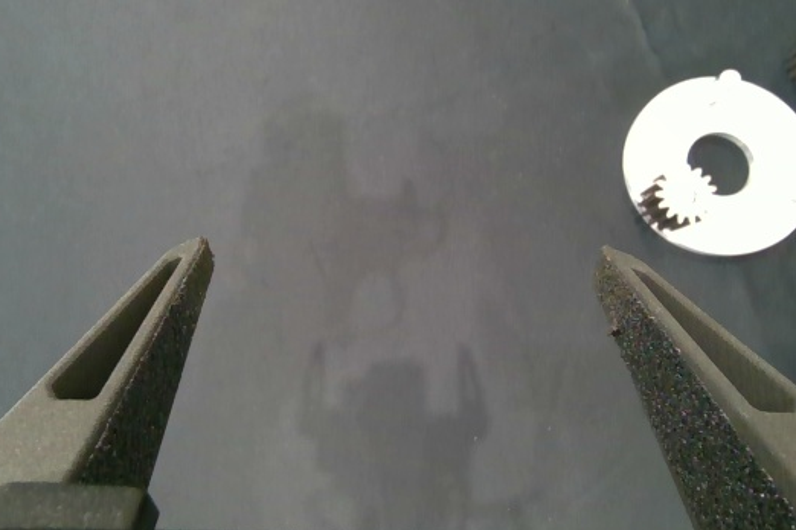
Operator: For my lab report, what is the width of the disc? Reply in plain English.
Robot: The disc is roughly 142 mm across.
